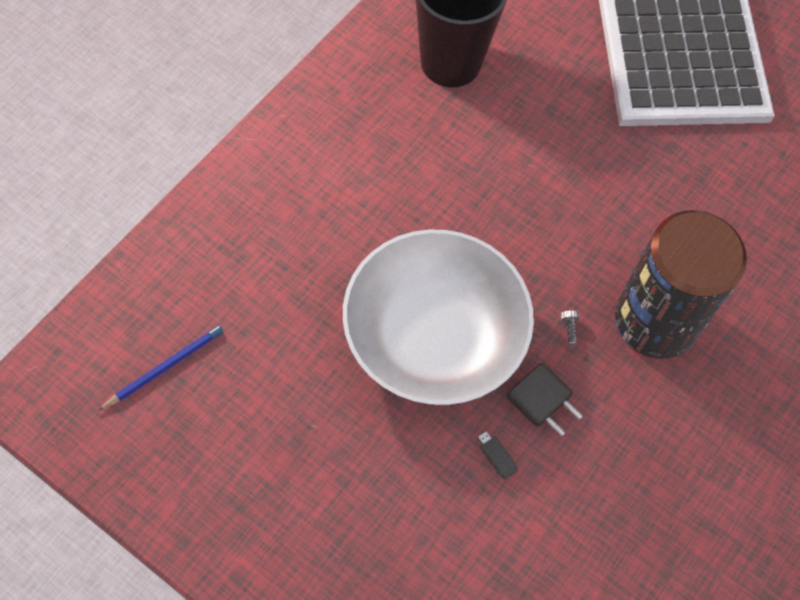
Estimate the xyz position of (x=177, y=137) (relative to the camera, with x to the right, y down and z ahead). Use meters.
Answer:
(-0.374, -0.273, 1.926)

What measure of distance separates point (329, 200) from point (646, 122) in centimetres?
27.5

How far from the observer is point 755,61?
3.222ft

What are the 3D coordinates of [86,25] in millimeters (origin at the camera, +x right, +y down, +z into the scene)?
(-551, -482, 2012)

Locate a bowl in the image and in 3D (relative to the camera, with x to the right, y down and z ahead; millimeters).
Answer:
[438,317], at (30, 13, 879)

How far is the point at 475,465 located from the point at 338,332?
145 mm

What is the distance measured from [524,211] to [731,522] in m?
0.288

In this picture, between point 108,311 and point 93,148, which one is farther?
point 93,148

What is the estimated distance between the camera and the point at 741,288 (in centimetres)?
90.6

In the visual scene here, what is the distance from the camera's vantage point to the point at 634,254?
0.914 m

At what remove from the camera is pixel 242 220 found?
2.986 ft

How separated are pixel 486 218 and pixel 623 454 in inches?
8.55

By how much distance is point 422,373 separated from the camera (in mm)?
859

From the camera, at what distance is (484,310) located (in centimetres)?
87.9

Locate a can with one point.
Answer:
(679,283)

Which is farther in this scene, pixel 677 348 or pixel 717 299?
pixel 677 348

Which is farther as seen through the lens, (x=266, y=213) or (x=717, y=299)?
(x=266, y=213)

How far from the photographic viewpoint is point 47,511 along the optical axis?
1.654 meters

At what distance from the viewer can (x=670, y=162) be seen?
3.123 feet
